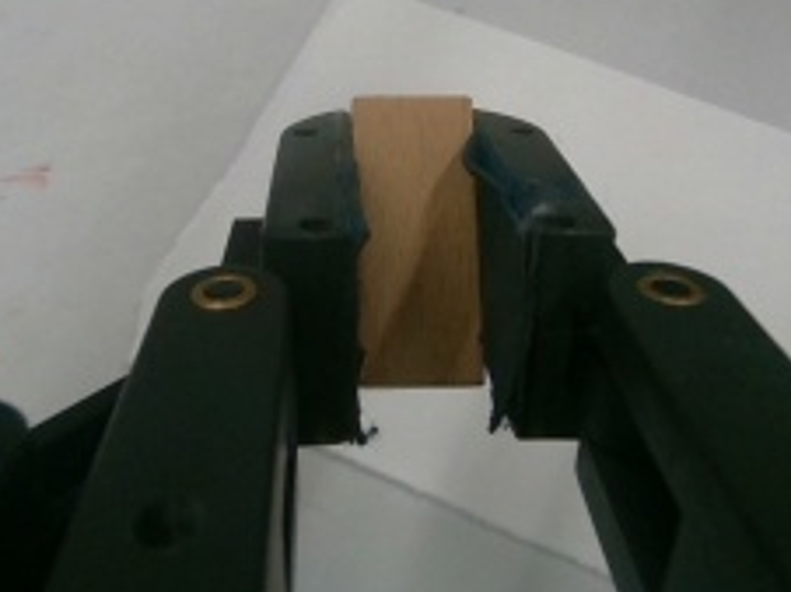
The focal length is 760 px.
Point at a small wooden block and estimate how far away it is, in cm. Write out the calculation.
Location: (418, 236)
Endpoints: (412, 94), (421, 385)
Span in pixels = √((421 - 412)² + (385 - 94)²) = 291 px
Physical span ≈ 3.8 cm
Depth = focal length · physical span / span in pixels = 760 · 3.8 / 291 = 9.9 cm
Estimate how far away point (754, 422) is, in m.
0.06
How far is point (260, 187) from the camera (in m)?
0.17
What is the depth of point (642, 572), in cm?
7.0
